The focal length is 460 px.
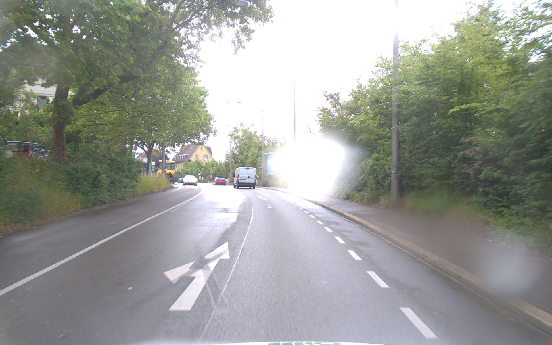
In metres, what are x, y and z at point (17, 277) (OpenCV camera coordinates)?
(-3.83, 1.49, 6.75)

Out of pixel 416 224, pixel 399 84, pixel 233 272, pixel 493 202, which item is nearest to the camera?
pixel 233 272

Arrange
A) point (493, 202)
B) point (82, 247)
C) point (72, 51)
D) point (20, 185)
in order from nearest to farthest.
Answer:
point (82, 247), point (493, 202), point (72, 51), point (20, 185)

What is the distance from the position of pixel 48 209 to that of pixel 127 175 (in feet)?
30.3

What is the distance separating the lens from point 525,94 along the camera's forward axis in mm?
8042

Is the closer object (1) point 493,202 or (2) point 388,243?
(2) point 388,243

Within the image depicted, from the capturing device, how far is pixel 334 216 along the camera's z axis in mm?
16584

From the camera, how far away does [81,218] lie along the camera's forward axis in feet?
50.7

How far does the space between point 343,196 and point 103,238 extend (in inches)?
710

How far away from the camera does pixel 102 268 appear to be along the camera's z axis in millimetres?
7197

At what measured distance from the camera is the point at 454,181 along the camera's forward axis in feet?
44.4

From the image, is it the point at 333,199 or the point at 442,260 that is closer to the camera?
the point at 442,260

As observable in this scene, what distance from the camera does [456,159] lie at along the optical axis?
523 inches

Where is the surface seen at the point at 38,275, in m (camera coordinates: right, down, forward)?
(-3.57, 1.49, 6.85)

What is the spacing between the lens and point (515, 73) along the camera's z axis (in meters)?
9.91

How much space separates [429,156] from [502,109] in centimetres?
533

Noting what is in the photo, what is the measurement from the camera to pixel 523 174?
32.5 feet

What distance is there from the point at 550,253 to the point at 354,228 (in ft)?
18.1

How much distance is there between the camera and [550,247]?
793 cm

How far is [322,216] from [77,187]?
996 cm

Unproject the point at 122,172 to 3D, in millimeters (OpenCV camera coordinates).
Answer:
(-7842, 150, 22966)

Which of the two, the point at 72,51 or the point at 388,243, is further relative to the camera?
the point at 72,51

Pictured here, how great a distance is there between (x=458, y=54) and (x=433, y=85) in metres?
1.99
